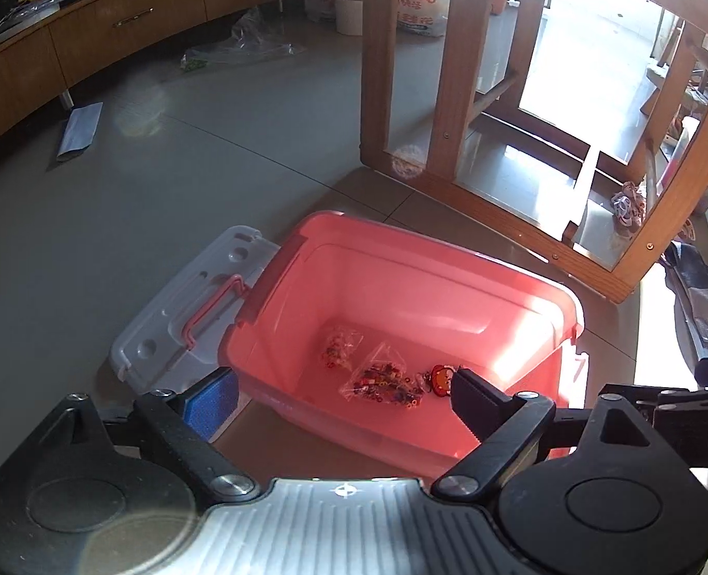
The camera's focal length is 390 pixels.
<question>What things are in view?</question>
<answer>Pink bin, pale lid, small plastic bags, wooden frame, wooden cabinet, gripper</answer>
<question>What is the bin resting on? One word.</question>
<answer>Floor</answer>
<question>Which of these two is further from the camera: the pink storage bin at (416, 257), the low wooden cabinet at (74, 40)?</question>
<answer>the low wooden cabinet</answer>
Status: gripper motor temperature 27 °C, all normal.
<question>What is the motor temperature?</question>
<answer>27 °C</answer>
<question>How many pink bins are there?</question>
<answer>One</answer>
